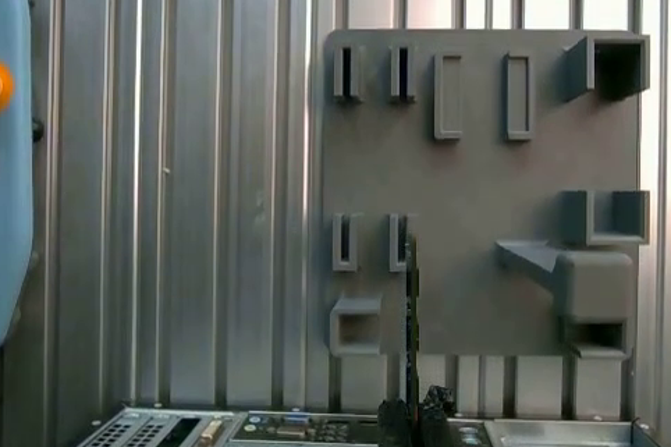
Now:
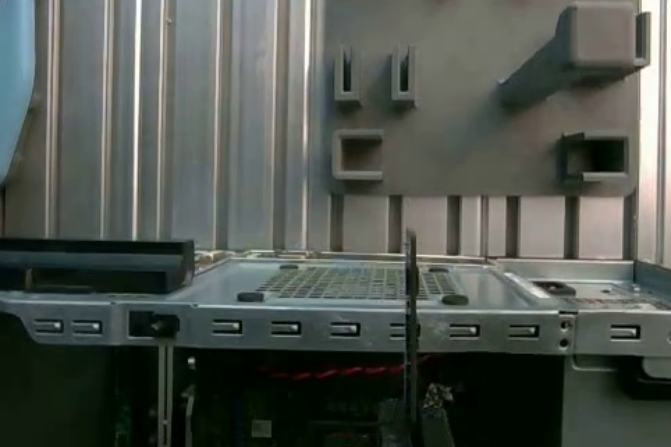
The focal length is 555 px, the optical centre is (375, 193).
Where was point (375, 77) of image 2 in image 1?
[373, 232]
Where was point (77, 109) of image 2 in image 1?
[75, 261]
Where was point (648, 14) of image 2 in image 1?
[646, 192]
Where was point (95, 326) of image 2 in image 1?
out of view
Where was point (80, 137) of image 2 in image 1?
[78, 289]
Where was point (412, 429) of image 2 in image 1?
on the gripper
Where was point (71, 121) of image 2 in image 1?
[69, 273]
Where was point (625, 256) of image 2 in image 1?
[623, 412]
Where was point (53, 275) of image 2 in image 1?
out of view
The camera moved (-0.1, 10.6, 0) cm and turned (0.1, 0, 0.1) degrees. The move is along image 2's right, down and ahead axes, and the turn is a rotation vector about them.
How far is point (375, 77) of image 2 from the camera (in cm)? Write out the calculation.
Same point in image 1: (373, 232)
Lens distortion: small
Corrected for the turn = (373, 232) rotated by (-0.1, 0, -0.1) degrees = (373, 233)
Disparity in y = 233 - 77 = 156 px
Pixels from centre = 233 - 193 = 40 px
Depth = (focal length * move down - pixels from centre * move ahead) / disparity = (555 * 10.6 - 40 * 0) / 156 = (5883 - 0) / 156 = 5883 / 156 = 37.7 cm
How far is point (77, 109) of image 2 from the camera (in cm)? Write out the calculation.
Same point in image 1: (75, 261)
Lens distortion: small
Corrected for the turn = (75, 261) rotated by (-0.1, 0, -0.1) degrees = (75, 263)
Disparity in y = 263 - 109 = 154 px
Pixels from centre = 263 - 193 = 70 px
Depth = (focal length * move down - pixels from centre * move ahead) / disparity = (555 * 10.6 - 70 * 0) / 154 = (5883 - 0) / 154 = 5883 / 154 = 38.2 cm
